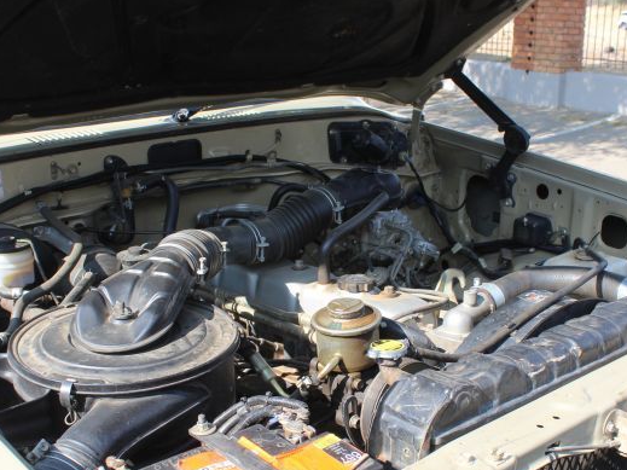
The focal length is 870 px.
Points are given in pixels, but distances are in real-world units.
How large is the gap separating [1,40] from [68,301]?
26.7 inches

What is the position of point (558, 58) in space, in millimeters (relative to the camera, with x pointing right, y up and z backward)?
(3282, 2356, -11640)

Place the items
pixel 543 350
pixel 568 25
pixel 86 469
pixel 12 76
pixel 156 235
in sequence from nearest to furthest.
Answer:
pixel 86 469 → pixel 543 350 → pixel 12 76 → pixel 156 235 → pixel 568 25

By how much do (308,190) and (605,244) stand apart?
3.57ft

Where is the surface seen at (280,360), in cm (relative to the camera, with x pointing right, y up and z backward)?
(-8, -33, -225)

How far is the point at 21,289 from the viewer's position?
2199 mm

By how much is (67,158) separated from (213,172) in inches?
20.3

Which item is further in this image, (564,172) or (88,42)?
(564,172)

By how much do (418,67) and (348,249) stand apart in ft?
2.81

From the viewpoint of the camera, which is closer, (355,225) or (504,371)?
(504,371)

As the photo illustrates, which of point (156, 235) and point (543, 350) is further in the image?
point (156, 235)

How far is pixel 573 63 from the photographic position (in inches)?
462

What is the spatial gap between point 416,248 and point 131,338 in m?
1.28

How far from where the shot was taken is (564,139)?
9701 mm

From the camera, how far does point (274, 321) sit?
239 centimetres

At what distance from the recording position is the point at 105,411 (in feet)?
5.42

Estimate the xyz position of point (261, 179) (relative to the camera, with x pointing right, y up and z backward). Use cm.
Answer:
(-19, 20, -314)

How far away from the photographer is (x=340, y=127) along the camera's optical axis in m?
3.43

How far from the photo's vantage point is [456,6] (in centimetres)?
300

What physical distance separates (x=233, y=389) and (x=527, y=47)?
1089 centimetres

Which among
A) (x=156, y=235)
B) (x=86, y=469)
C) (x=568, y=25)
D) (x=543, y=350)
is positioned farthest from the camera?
(x=568, y=25)

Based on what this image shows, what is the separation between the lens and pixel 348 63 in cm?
313

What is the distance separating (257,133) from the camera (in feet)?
10.7
